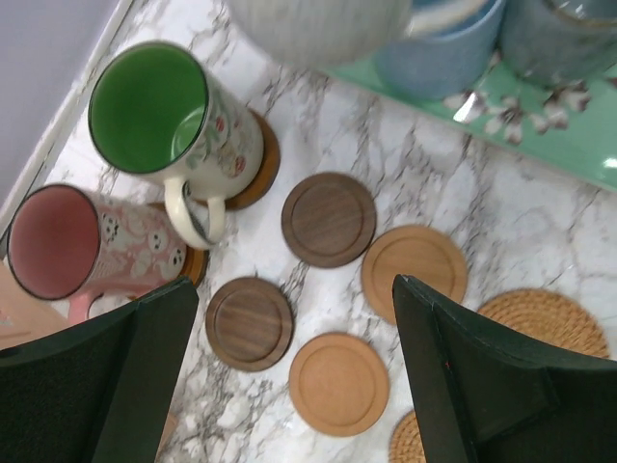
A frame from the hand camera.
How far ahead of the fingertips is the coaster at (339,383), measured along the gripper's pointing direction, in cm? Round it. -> 3 centimetres
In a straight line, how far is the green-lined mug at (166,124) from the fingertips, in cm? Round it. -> 28 centimetres
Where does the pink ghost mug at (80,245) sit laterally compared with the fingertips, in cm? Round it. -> 17 centimetres to the left
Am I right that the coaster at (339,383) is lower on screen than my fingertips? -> yes
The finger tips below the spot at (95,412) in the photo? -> no
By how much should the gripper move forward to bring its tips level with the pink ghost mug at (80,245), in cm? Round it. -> 10 centimetres
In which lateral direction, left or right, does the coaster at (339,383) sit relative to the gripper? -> right
